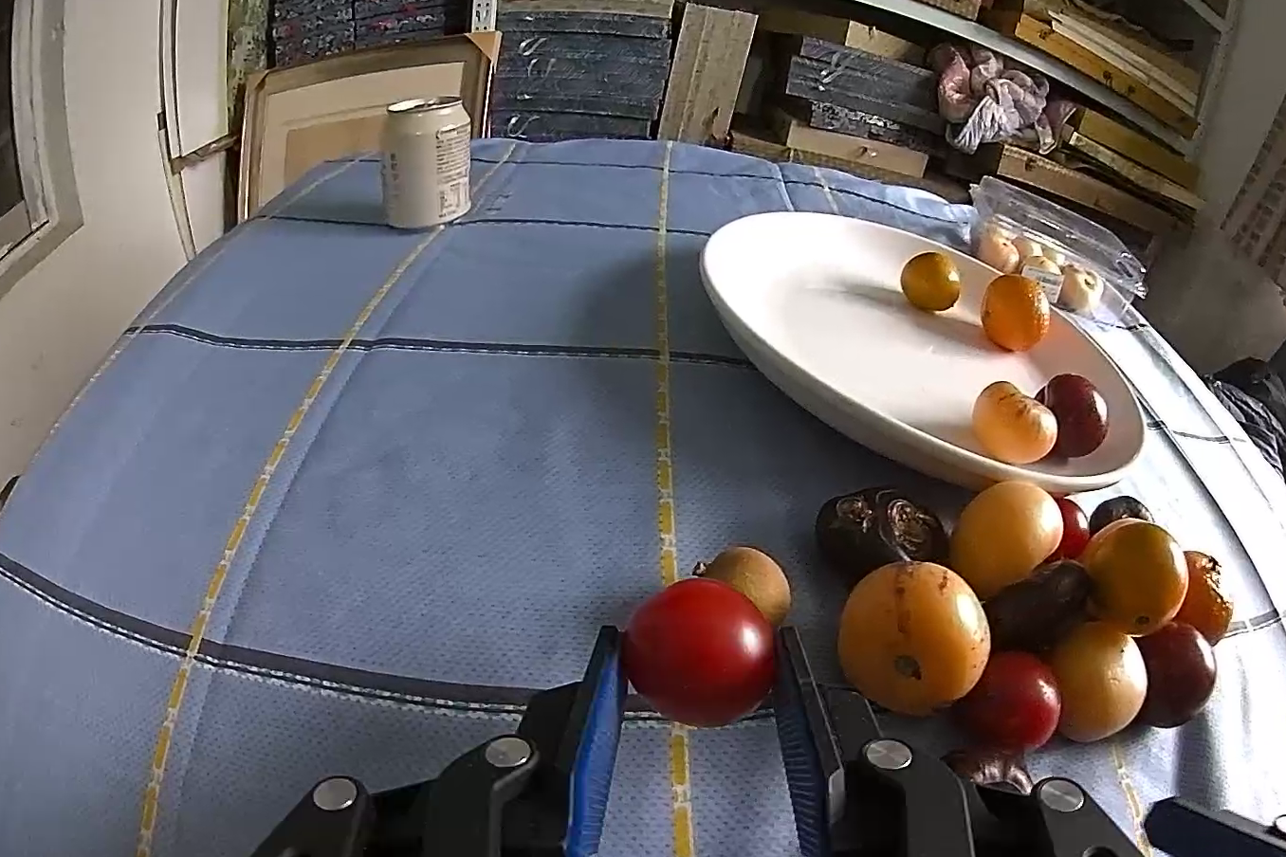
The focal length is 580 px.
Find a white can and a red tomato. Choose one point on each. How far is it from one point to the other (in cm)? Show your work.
White can: at (425, 138), depth ≈ 29.2 cm
Red tomato: at (699, 647), depth ≈ 10.8 cm
Offset in the image plane ≈ 31.2 cm
Depth offset = 29.2 − 10.8 = 18.4 cm
Total distance = √(offset in the image plane² + depth offset²) = √(31.2² + 18.4²) = 36.2 cm
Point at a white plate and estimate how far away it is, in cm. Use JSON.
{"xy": [804, 293], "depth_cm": 32.3}
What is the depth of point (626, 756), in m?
0.14
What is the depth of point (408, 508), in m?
0.18
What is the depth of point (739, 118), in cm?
122.5
